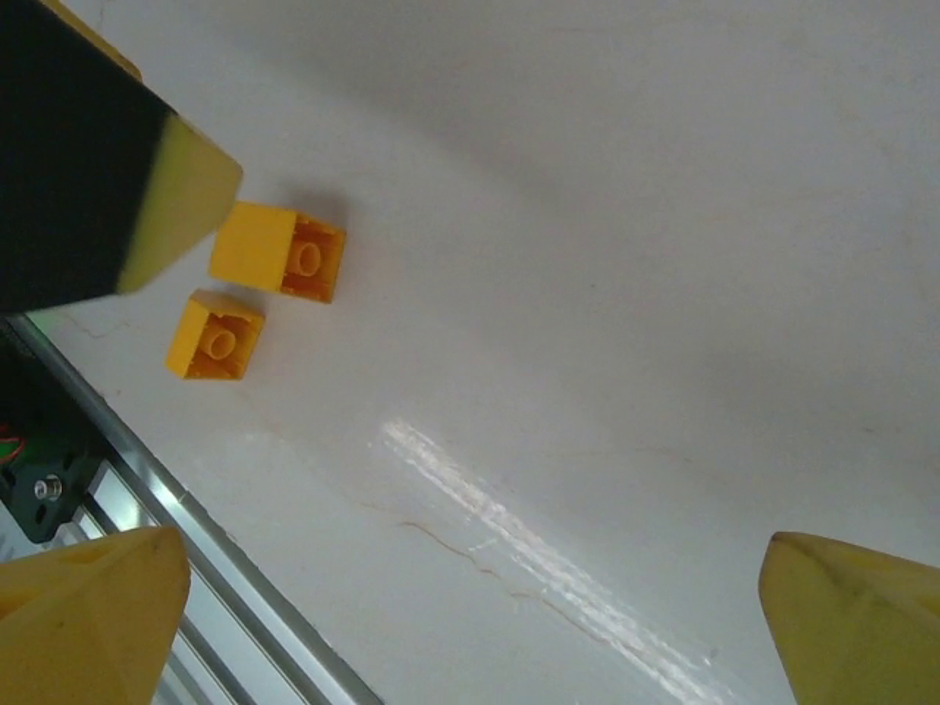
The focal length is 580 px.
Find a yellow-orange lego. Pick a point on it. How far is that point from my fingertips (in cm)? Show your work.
Where the fingertips would meet: pixel (475, 559), depth ≈ 9.4 cm
Yellow-orange lego: pixel (282, 250), depth ≈ 21.4 cm
Forward = object depth - fingertip depth = 21.4 - 9.4 = 12.0 cm
Right of the fingertips ≈ -7.0 cm
Down from the fingertips ≈ -7.2 cm
Total distance = √(forward² + right² + down²) = √(12.0² + (-7.0)² + (-7.2)²) = 15.6 cm
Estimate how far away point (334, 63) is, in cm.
24.9
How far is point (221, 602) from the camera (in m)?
0.257
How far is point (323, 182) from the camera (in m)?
0.247
